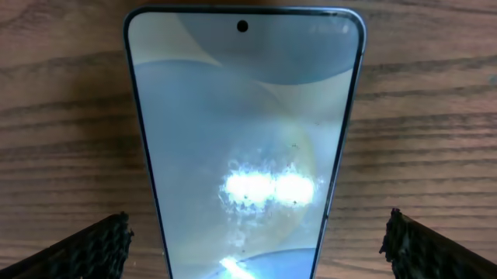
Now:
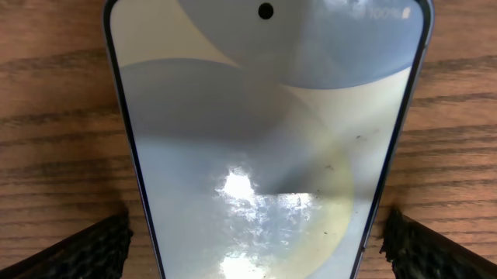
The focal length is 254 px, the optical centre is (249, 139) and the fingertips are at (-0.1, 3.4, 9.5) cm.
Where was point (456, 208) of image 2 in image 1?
[404, 185]
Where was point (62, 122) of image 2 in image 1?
[87, 108]
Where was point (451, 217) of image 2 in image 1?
[400, 194]
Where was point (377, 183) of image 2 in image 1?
[334, 159]
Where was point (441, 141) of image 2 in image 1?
[388, 128]
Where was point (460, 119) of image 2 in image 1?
[401, 111]
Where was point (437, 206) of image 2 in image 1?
[389, 184]
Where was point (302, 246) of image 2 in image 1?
[277, 213]
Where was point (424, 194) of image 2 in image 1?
[378, 173]
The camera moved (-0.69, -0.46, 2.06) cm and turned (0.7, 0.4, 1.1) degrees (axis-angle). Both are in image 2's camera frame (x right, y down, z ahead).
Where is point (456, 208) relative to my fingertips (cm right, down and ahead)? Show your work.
Match in image 1: (404, 185)
Lens distortion: small
Without the rotation = (404, 185) rotated by (-0.7, -0.4, -1.1) degrees = (403, 185)
Shift in x = 403 - 456 = -53 px
Pixels from centre = 403 - 249 = 154 px
Depth = (focal length · move right - pixels from centre · move ahead) / shift = (254 · (-0.69) - 154 · 2.06) / (-53) = (-175.26 - 317.24) / (-53) = -492.5 / (-53) = 9.3 cm
Right of the camera = (x - centre x) · depth / focal length = (456 - 249) · 9.3 / 254 = 7.6 cm
Down from the camera = (y - centre y) · depth / focal length = (208 - 139) · 9.3 / 254 = 2.5 cm
Offset = (right, down, depth) - fingertips = (7.6, 2.5, 9.3) - (-0.1, 3.4, 9.5) = (7.7, -0.9, -0.2) cm
If I closed now, would that point be between the fingertips? no
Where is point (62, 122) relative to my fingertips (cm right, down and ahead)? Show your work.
Match in image 1: (87, 108)
Lens distortion: small
Without the rotation = (87, 108) rotated by (-0.7, -0.4, -1.1) degrees = (84, 114)
Shift in x = 84 - 62 = 22 px
Pixels from centre = 84 - 249 = -165 px
Depth = (focal length · move right - pixels from centre · move ahead) / shift = (254 · (-0.69) - (-165) · 2.06) / 22 = (-175.26 - (-339.9)) / 22 = 164.64 / 22 = 7.5 cm
Right of the camera = (x - centre x) · depth / focal length = (62 - 249) · 7.5 / 254 = -5.5 cm
Down from the camera = (y - centre y) · depth / focal length = (122 - 139) · 7.5 / 254 = -0.5 cm
Offset = (right, down, depth) - fingertips = (-5.5, -0.5, 7.5) - (-0.1, 3.4, 9.5) = (-5.4, -3.9, -2.0) cm
If I closed now, would that point be between the fingertips? no
